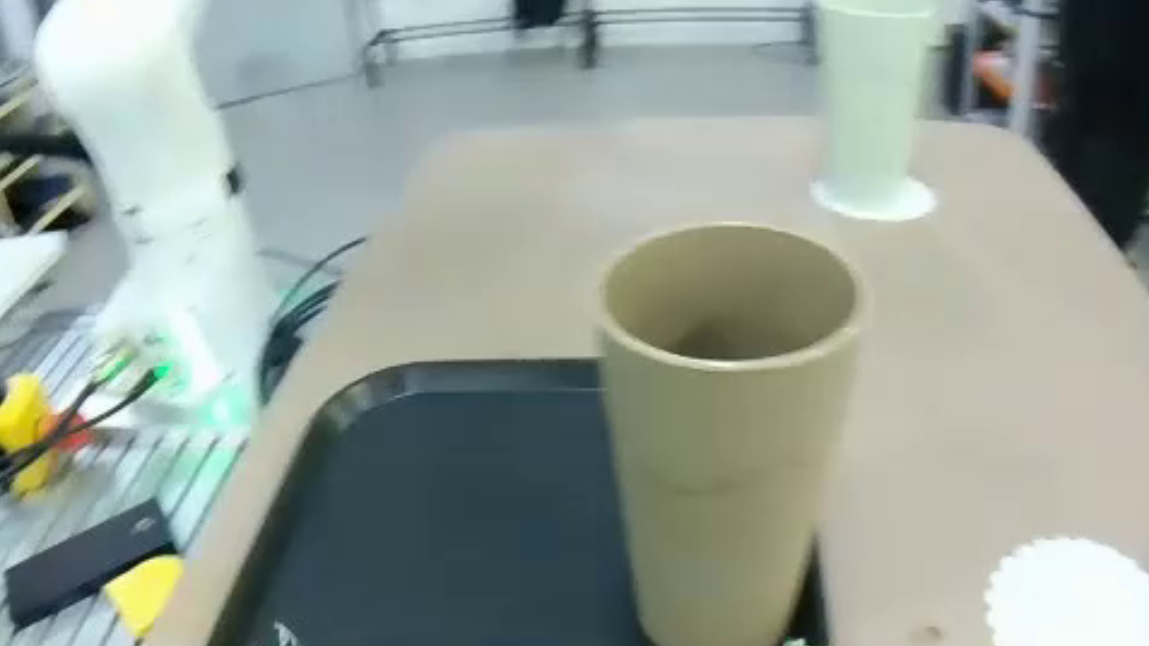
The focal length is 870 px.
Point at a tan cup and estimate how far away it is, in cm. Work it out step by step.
Location: (731, 321)
Opposite edges: (610, 420), (829, 465)
Size in pixels = sqrt((829 - 610)^2 + (465 - 420)^2) = 224 px
Actual size: about 7.3 cm
Depth = focal length * actual size / size in pixels = 870 * 7.3 / 224 = 28.4 cm
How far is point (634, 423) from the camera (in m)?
0.26
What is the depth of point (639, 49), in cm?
374.2
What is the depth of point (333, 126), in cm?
341.9
